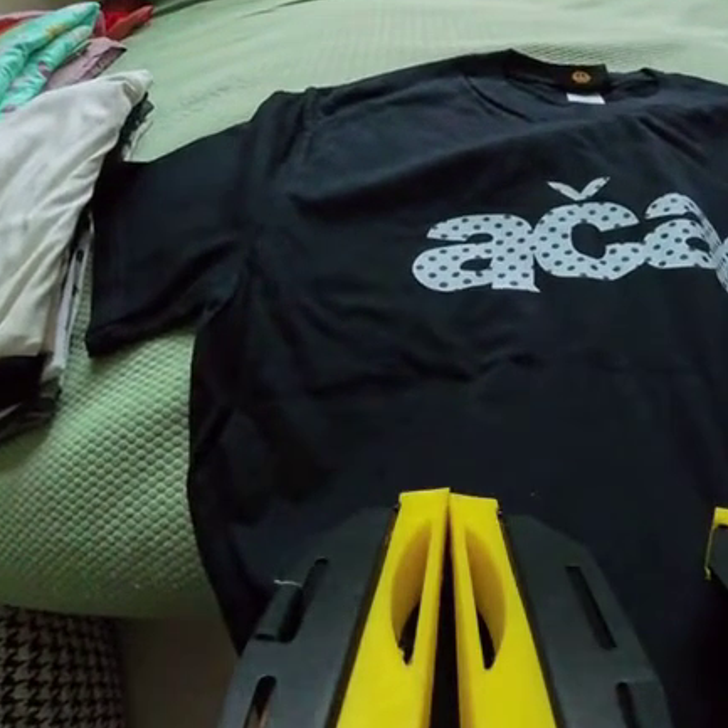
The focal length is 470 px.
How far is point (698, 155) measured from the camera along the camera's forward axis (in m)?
0.30

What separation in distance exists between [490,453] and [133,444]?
0.20 m

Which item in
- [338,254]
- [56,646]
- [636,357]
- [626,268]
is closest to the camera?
[636,357]

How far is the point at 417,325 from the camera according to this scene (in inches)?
9.98

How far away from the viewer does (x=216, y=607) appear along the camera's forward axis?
0.829 ft

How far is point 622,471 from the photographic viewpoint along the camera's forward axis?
0.627 ft

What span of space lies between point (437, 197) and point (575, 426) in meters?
0.18

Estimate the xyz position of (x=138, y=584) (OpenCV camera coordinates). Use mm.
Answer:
(-143, 121, 253)

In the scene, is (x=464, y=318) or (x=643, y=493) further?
(x=464, y=318)

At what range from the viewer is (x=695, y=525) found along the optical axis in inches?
6.63

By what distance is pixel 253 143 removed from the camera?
365 mm

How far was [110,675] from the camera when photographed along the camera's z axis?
534mm

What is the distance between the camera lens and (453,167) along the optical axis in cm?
31.2

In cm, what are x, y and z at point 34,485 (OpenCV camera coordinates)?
(-21.7, 5.9, 26.7)

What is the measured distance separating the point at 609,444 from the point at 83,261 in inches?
15.17

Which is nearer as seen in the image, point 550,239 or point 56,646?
point 550,239

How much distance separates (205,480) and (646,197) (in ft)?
1.05

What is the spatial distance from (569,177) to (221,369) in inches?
9.84

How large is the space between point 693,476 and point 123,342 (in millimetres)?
336

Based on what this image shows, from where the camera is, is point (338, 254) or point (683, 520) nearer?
point (683, 520)

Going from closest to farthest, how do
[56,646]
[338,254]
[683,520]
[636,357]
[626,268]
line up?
[683,520], [636,357], [626,268], [338,254], [56,646]

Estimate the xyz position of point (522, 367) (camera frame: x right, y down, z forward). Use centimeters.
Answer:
(7.7, -0.1, 22.8)

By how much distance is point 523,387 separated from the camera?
222mm
